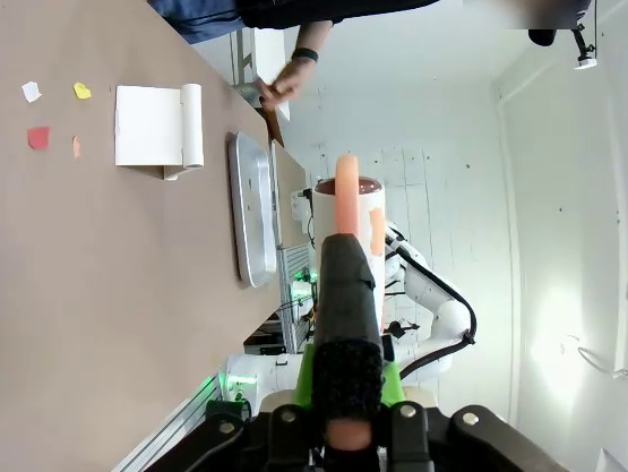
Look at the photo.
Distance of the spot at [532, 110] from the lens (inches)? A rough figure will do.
120
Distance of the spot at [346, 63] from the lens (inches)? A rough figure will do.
142
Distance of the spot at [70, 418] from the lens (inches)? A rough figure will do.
12
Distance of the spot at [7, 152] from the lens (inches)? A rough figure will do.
11
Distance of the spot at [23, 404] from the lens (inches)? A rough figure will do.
10
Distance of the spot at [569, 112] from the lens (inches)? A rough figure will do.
97
